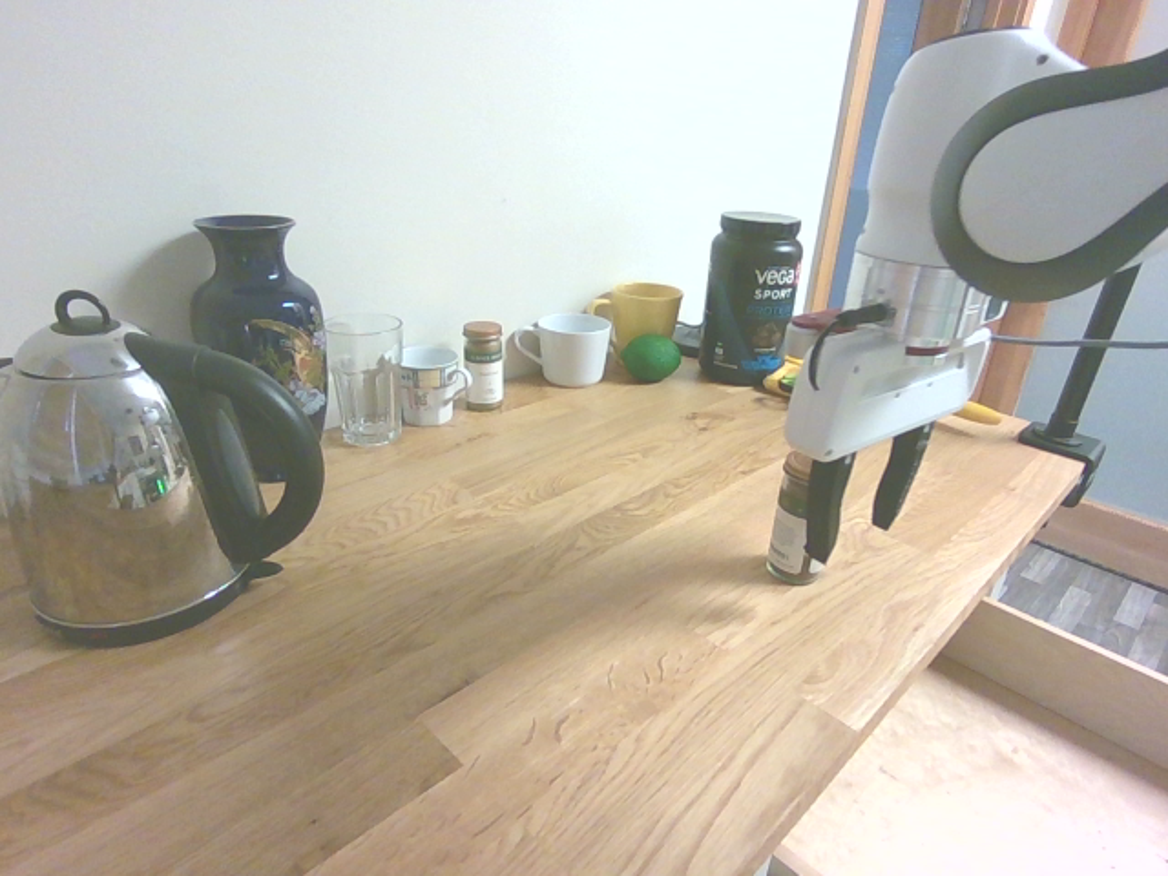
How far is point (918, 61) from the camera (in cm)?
42.3
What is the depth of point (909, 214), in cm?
44.1
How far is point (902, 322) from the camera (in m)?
0.459
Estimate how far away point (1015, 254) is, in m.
0.329
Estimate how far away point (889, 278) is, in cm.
45.5
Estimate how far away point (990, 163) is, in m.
0.326
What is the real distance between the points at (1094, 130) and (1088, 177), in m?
0.019
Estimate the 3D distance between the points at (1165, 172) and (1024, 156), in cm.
5.2
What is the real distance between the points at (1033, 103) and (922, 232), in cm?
12.4
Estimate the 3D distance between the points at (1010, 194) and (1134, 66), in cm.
6.3
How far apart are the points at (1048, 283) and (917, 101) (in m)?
0.158
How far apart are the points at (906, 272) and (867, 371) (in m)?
0.066
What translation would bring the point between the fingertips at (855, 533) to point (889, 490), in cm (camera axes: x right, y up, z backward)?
3.3, 3.4, -1.1
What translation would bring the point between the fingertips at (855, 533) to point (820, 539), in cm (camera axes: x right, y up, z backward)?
-3.9, 0.0, 3.3
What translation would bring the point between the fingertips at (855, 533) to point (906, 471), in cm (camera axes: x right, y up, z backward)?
3.9, 5.0, 0.3
